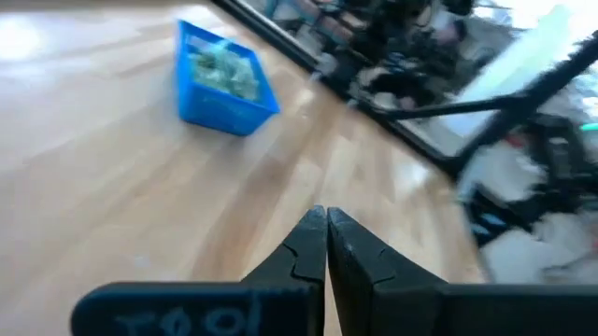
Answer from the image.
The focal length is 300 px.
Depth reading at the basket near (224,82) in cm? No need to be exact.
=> roughly 37cm
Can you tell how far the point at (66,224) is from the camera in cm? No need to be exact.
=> roughly 20cm
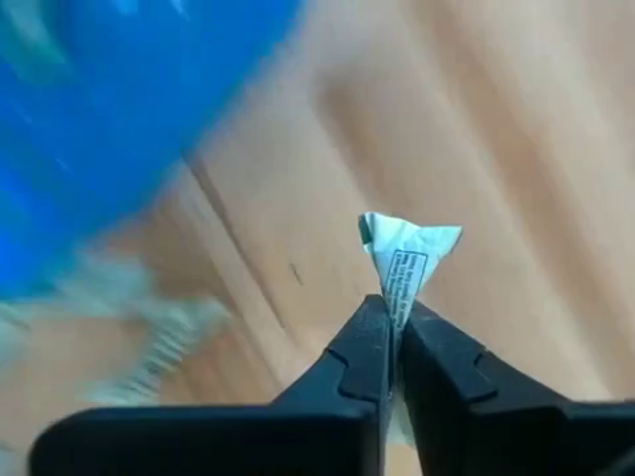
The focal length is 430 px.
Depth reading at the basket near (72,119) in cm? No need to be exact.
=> roughly 16cm
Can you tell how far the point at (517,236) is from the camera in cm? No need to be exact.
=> roughly 15cm
